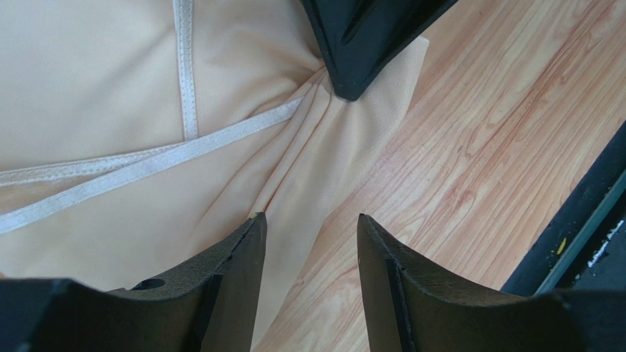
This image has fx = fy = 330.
The direct distance between the surface at 129,137 and the surface at 349,70 works out to 12.5 centimeters.
Between the surface at 516,282 and the surface at 349,70, the object deeper in the scene is the surface at 516,282.
Along the camera's viewing axis, the surface at 584,219 is 22.5 centimeters out.
The surface at 219,15 is at a depth of 19.0 centimeters.
In camera coordinates, the surface at 80,213 has a depth of 17.9 centimeters.
